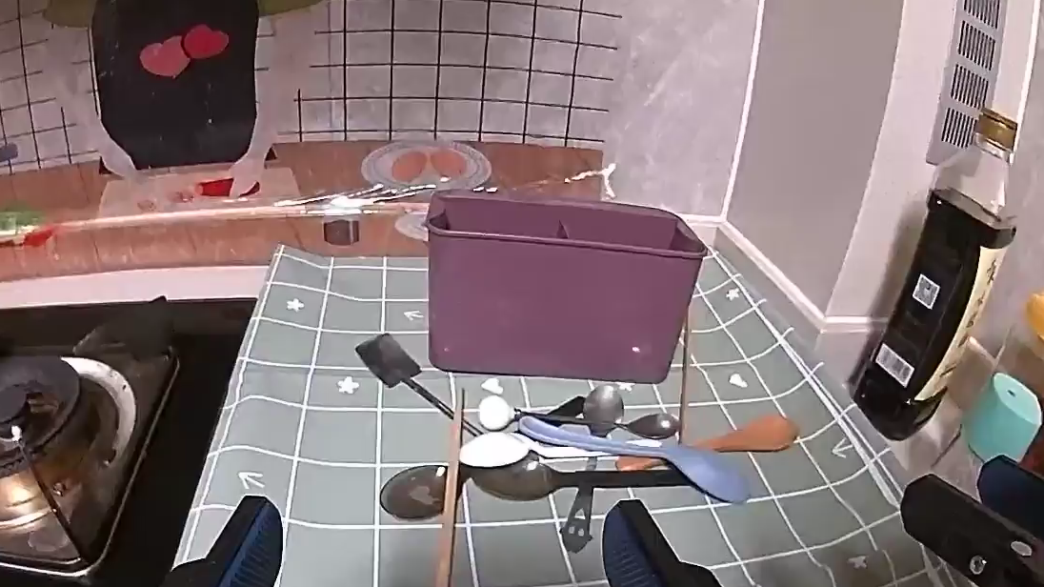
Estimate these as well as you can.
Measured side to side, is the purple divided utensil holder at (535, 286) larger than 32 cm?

no

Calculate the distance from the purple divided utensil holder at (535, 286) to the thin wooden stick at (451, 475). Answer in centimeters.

Going straight from the purple divided utensil holder at (535, 286) to the thin wooden stick at (451, 475) covers 13.6 cm.

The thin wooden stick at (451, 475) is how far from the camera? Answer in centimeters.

The z-distance from the camera to the thin wooden stick at (451, 475) is 32.8 cm.

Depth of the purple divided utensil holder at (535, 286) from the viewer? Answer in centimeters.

The scene depth at the purple divided utensil holder at (535, 286) is 37.8 cm.

